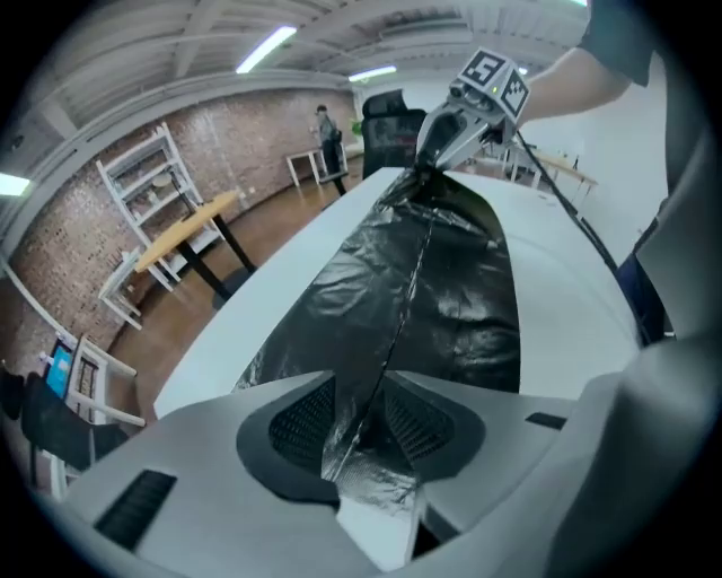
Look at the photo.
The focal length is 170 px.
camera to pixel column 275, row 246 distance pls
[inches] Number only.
71.9
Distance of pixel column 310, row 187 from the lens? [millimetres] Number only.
3195
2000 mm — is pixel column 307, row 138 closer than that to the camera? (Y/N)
N
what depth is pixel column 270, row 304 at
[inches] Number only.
8.1
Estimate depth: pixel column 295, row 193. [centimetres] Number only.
311.5
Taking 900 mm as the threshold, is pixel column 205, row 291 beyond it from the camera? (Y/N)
Y
